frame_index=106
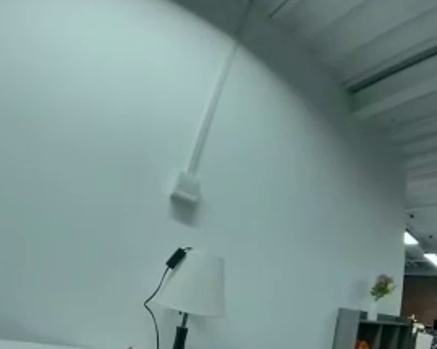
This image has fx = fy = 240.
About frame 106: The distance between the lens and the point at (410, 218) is 297.8 cm.
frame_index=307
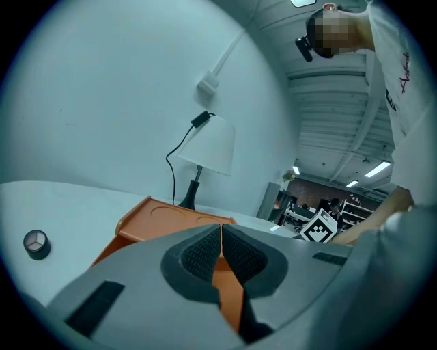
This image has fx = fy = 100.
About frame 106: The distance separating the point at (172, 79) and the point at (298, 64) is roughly 86.4 cm.
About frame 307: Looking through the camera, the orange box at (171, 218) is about 19.8 cm away.
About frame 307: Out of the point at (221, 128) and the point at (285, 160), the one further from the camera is the point at (285, 160).
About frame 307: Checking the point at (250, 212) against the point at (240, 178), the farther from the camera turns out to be the point at (250, 212).
